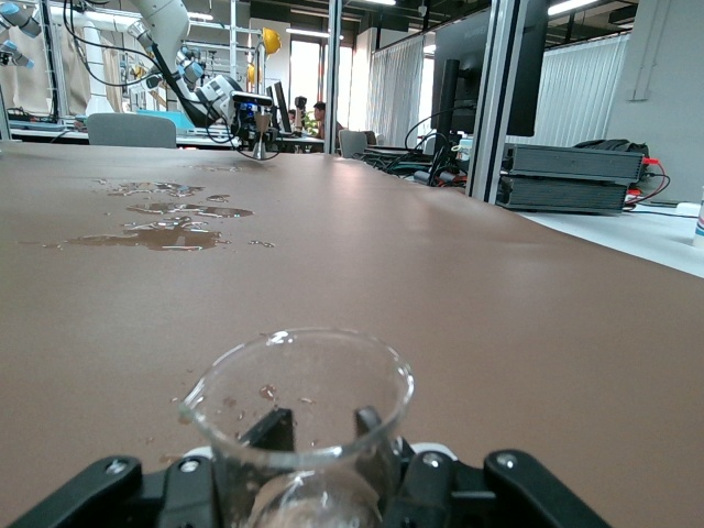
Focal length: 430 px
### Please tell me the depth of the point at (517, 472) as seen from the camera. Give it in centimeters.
10.6 cm

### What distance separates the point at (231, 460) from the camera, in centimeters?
11.2 cm

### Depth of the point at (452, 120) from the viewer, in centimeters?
129.1 cm

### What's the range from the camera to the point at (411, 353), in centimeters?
24.0 cm

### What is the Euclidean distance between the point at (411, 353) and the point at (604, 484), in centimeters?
10.8 cm

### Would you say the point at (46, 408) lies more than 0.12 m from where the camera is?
Yep

